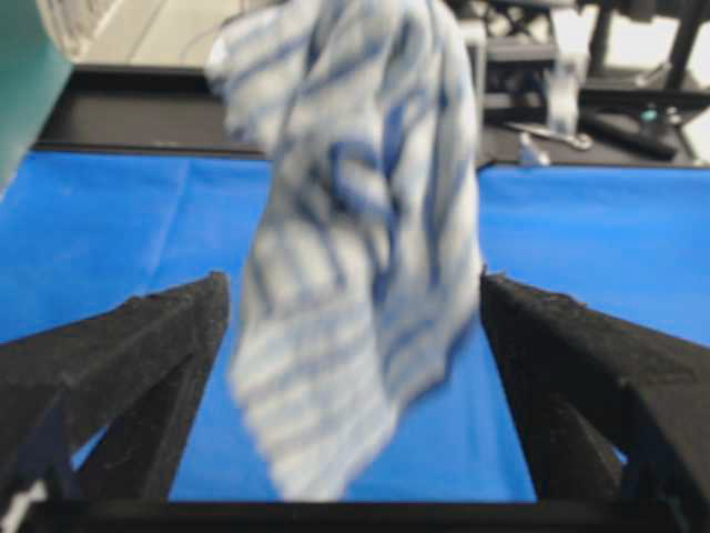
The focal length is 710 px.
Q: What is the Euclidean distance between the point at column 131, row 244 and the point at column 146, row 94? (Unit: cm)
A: 29.3
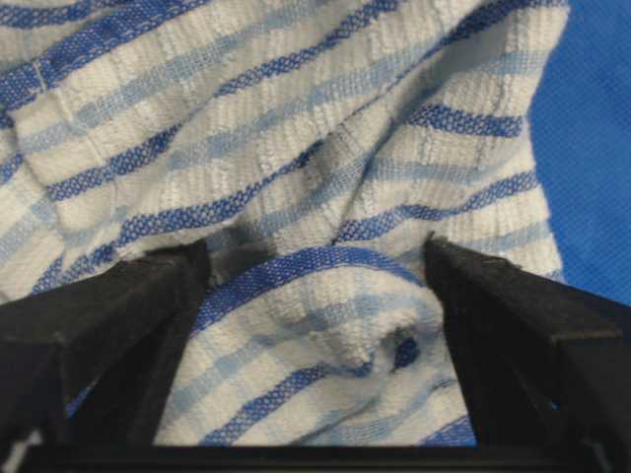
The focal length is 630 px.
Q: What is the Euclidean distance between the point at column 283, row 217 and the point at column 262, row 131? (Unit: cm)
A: 2.0
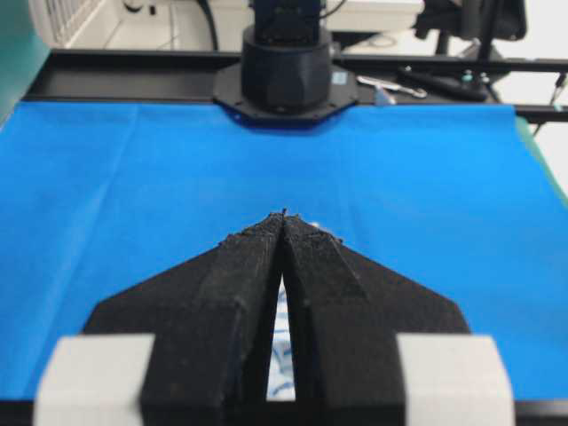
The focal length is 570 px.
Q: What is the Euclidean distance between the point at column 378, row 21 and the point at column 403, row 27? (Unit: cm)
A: 6.9
